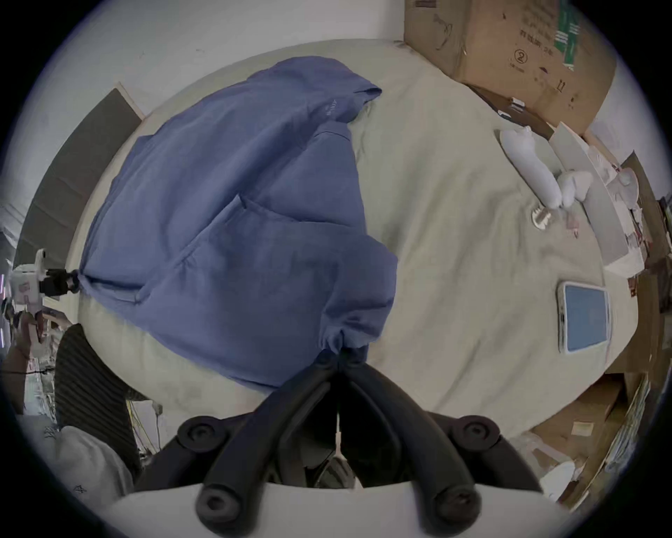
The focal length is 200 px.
Prompt: In terms of distance to the camera, which is greater: the point at 341,115 or the point at 276,218?
[1] the point at 341,115 [2] the point at 276,218
Response: [1] the point at 341,115

Prompt: Between the point at 464,171 and the point at 380,353, what's closest to the camera?
[1] the point at 380,353 [2] the point at 464,171
Response: [1] the point at 380,353

Prompt: Please tell me the depth of the point at 321,104 as seen from the camera.
[1] 14.8 inches [2] 7.4 inches [3] 29.6 inches
Response: [2] 7.4 inches

Prompt: Say the depth of the point at 379,233.
[1] 5.7 inches [2] 11.0 inches [3] 2.9 inches
Response: [1] 5.7 inches

Prompt: Tell me the distance between the camera and the point at 266,208.
[1] 6.5 inches [2] 4.6 inches
Response: [1] 6.5 inches

